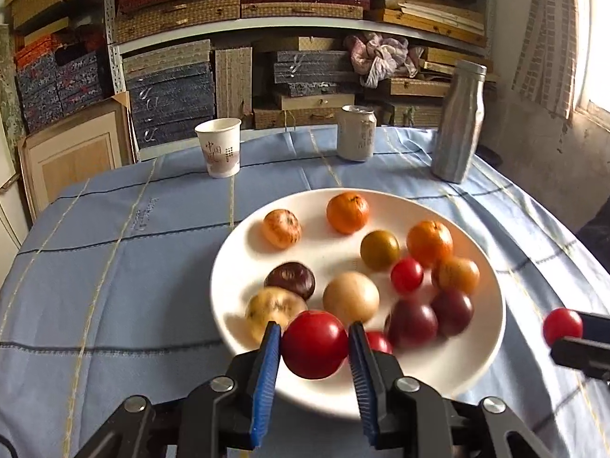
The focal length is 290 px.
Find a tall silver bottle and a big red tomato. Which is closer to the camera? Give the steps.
Tall silver bottle: pixel (458, 121), depth ≈ 37.8 cm
Big red tomato: pixel (316, 342), depth ≈ 11.1 cm
Compare the depths: 11.1 < 37.8
Answer: big red tomato
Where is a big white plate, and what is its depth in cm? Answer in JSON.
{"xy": [482, 339], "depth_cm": 19.4}
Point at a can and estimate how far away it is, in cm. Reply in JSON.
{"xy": [356, 132], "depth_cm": 43.6}
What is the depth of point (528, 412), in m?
0.164
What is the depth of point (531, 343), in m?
0.204
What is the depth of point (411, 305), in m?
0.194
